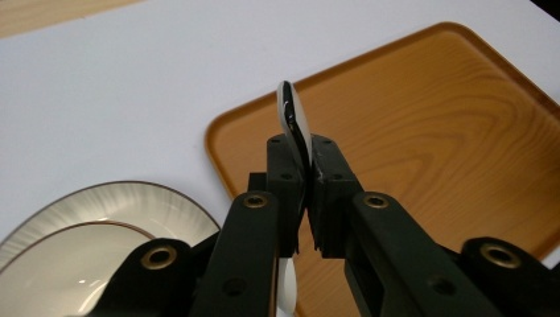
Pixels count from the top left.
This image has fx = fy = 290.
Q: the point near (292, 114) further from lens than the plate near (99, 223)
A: no
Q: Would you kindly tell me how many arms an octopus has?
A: An octopus has eight arms.
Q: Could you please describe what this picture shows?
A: A black gripper with its jaws together is seen above a white surface, with a brown wood-grain tray and a pale, dark-rimmed dish nearby.
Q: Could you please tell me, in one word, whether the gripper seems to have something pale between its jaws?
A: Yes
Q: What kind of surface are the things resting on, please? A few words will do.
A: A plain white tabletop
